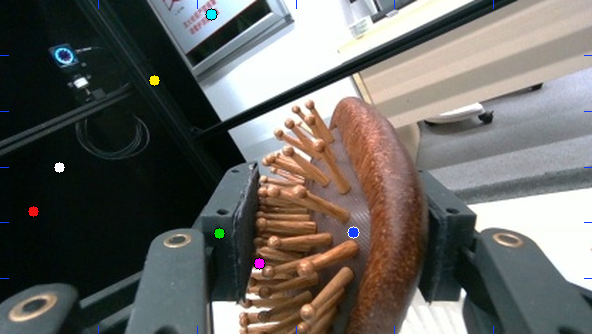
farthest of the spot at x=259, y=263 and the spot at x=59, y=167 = spot at x=59, y=167
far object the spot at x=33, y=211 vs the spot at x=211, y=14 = spot at x=211, y=14
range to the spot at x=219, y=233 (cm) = 7.9
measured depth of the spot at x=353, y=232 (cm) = 8.4
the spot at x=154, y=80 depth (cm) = 130.7
